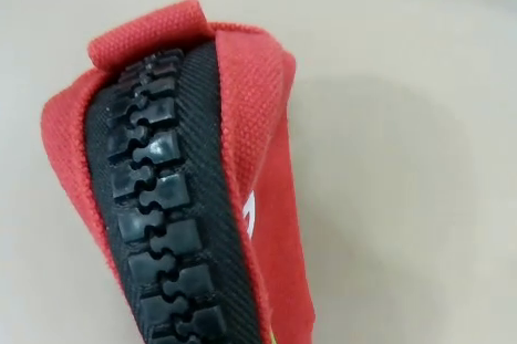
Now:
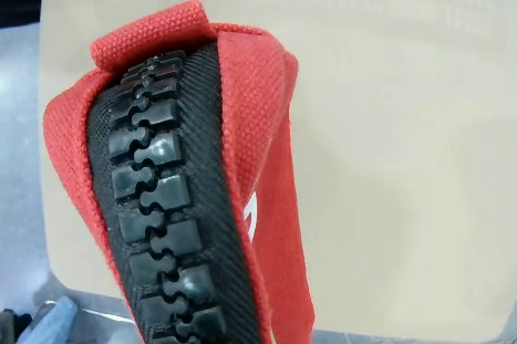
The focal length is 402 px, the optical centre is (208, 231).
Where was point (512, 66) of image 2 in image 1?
out of view
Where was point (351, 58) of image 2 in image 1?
[516, 68]
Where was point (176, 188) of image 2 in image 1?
moved
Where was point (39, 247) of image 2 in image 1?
hidden
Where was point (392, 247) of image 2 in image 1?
out of view
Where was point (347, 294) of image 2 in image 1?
out of view
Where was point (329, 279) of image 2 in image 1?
out of view
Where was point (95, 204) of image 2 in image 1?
on the gripper
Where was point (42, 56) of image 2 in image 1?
out of view
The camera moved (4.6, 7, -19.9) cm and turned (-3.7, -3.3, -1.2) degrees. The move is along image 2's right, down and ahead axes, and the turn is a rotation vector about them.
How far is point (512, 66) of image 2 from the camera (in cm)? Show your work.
In image 1: out of view, so can't triangulate
Depth by eye ≈ 30.6 cm
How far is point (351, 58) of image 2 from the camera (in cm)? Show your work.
In image 1: (516, 68)
Lens distortion: too large to triangulate
Depth by eye ≈ 34.7 cm
